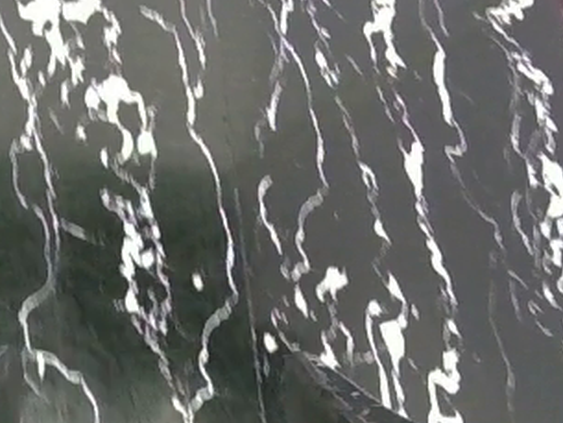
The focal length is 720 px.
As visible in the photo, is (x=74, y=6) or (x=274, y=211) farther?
(x=274, y=211)

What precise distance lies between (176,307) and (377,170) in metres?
0.158

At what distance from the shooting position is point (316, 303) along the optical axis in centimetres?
38.5

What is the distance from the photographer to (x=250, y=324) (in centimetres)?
35.9

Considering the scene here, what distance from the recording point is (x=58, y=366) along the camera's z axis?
0.300 m

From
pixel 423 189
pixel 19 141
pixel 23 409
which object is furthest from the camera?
pixel 423 189

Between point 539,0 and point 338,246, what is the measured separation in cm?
28.3

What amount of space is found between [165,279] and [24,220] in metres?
0.072

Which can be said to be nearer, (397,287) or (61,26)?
(61,26)

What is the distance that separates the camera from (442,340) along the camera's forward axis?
0.425 meters

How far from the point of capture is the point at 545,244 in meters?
0.496

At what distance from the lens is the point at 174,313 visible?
0.338 m

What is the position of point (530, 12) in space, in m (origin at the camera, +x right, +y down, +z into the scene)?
(0.174, -0.140, 0.562)

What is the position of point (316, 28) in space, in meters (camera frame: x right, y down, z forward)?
(0.019, -0.106, 0.443)

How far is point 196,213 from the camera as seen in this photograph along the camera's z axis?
361 mm

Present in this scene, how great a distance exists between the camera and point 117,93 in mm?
357

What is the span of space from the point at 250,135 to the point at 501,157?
188 mm

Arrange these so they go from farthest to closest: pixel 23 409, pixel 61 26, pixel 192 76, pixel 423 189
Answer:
pixel 423 189 → pixel 192 76 → pixel 61 26 → pixel 23 409

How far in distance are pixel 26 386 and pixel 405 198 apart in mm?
248

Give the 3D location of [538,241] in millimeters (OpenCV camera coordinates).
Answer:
(163, 20, 494)

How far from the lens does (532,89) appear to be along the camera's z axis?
1.758 ft

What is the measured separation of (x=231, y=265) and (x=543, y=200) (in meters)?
0.245

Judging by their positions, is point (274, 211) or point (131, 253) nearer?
point (131, 253)
